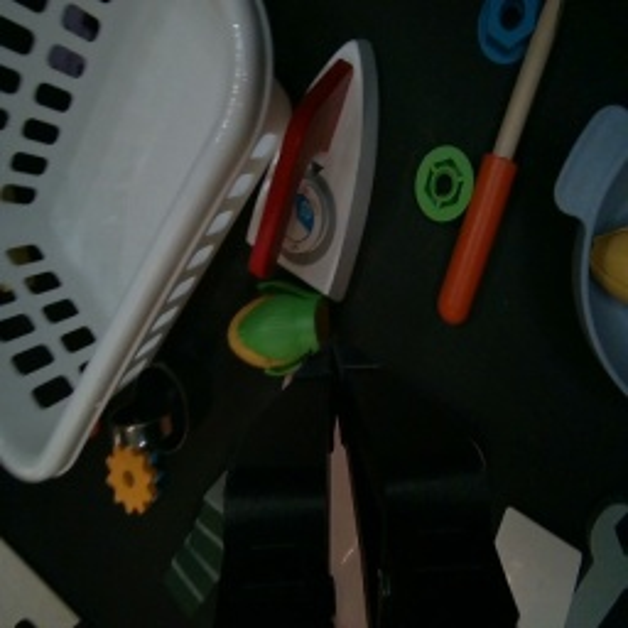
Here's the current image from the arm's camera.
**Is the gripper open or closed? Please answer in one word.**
Closed

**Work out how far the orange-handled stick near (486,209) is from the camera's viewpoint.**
22.8 cm.

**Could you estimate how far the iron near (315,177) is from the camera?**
25.2 cm.

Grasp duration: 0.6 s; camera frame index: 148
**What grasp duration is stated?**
0.6 s

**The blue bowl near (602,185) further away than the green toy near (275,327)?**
No.

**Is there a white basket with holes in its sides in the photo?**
Yes, there is.

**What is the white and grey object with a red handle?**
It is a toy iron.

